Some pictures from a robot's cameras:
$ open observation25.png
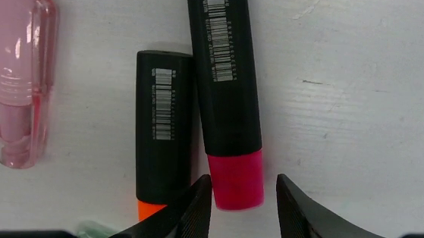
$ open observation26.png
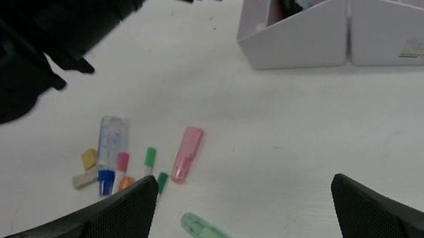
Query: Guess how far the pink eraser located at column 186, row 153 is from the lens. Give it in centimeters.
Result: In this image, the depth of the pink eraser located at column 186, row 153 is roughly 43.0 cm.
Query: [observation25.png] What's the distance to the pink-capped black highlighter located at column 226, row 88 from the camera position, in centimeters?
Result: The pink-capped black highlighter located at column 226, row 88 is at a depth of 12.7 cm.
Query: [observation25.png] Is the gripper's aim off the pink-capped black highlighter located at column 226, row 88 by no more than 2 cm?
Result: No.
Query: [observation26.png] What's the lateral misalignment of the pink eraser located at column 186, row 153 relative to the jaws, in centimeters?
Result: Measured sideways from the fingers, the position of the pink eraser located at column 186, row 153 is 8.6 cm to the left.
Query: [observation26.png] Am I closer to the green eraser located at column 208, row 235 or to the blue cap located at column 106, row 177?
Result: For the green eraser located at column 208, row 235 versus the blue cap located at column 106, row 177, the item nearer the tool tip is the green eraser.
